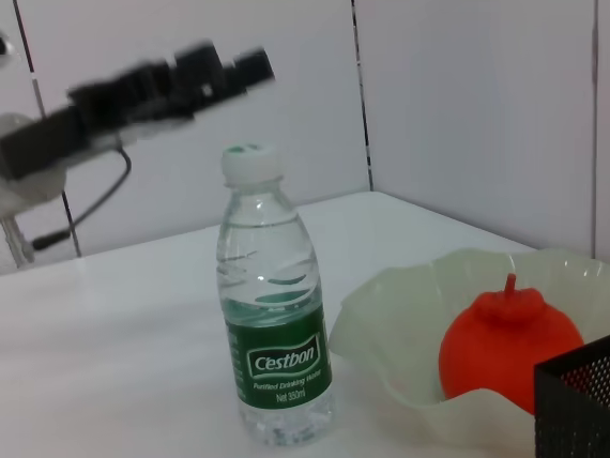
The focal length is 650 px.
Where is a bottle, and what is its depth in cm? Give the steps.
Position in the image: (268, 268)
Edges: (249, 145), (291, 445)
Apparent size = √((291 - 249)² + (445 - 145)²) = 303 px
True size ≈ 18.0 cm
Distance = focal length × true size / apparent size = 650 × 18.0 / 303 = 38.6 cm
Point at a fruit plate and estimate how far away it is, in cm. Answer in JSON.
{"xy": [393, 321], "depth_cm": 46.7}
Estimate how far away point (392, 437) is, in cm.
39.2
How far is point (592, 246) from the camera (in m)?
0.61
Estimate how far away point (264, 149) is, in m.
0.35
